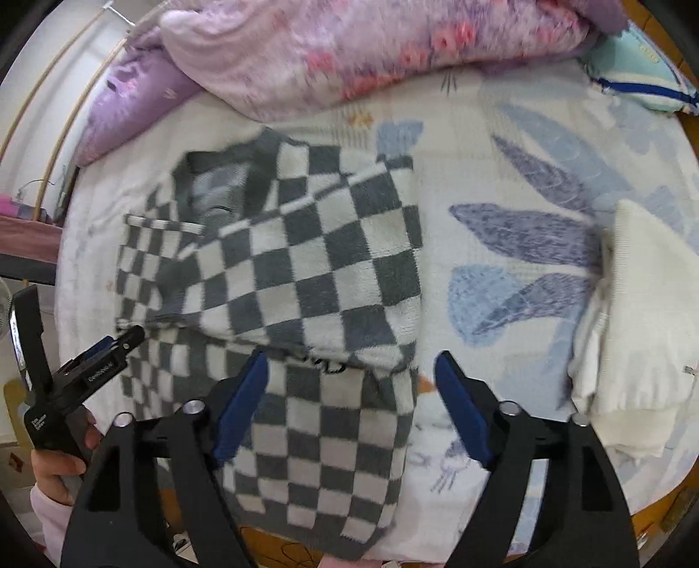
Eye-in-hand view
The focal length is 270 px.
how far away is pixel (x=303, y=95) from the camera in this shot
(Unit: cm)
32.3 centimeters.
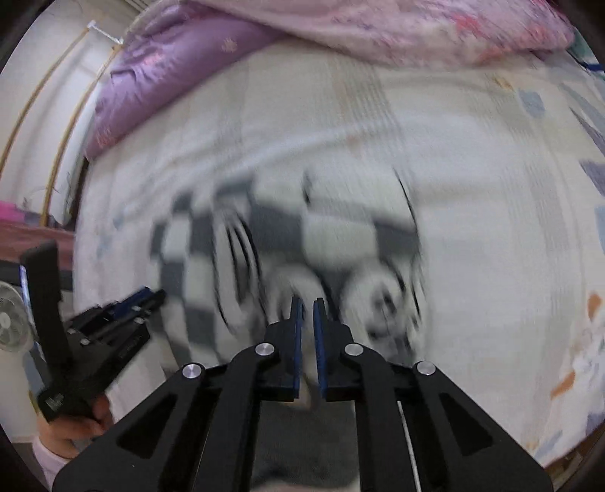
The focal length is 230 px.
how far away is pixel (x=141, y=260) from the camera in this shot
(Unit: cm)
32.1 centimeters.
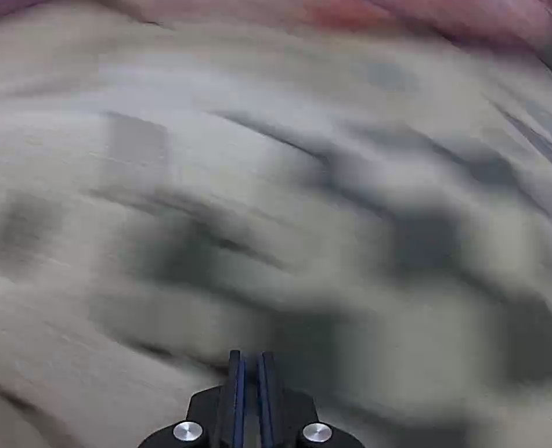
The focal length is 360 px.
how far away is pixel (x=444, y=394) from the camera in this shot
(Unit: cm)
13.1 centimeters.
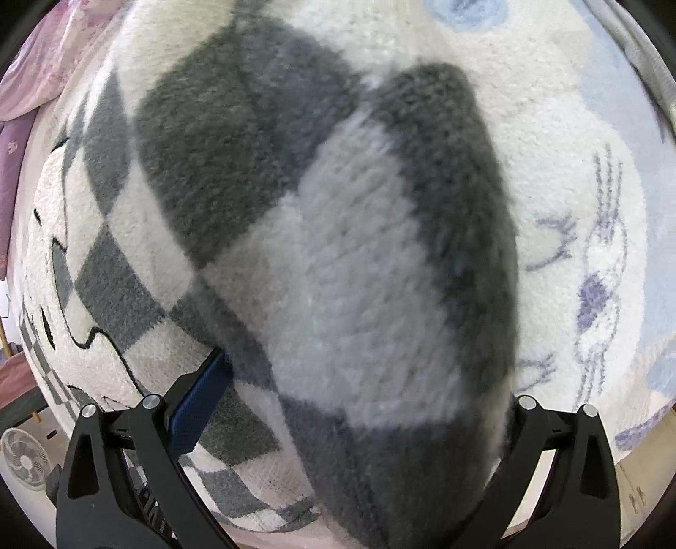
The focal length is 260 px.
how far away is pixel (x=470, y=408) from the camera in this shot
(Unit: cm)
4.3 centimeters.
